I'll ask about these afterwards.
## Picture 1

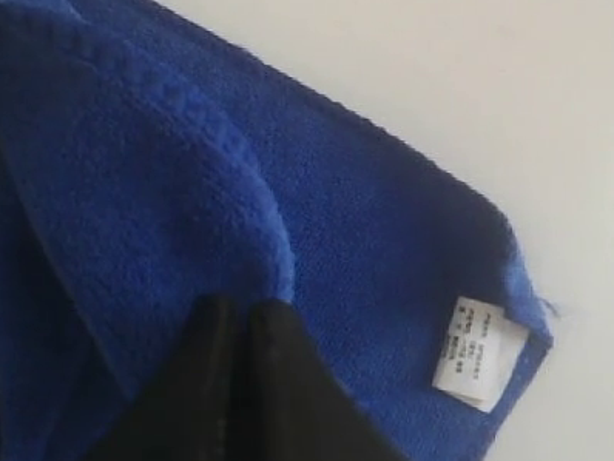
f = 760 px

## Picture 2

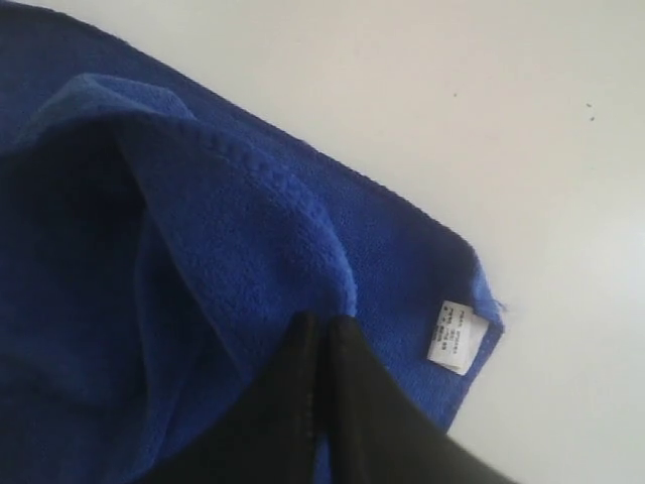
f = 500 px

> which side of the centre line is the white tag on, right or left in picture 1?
right
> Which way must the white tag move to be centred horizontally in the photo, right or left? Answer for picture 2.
left
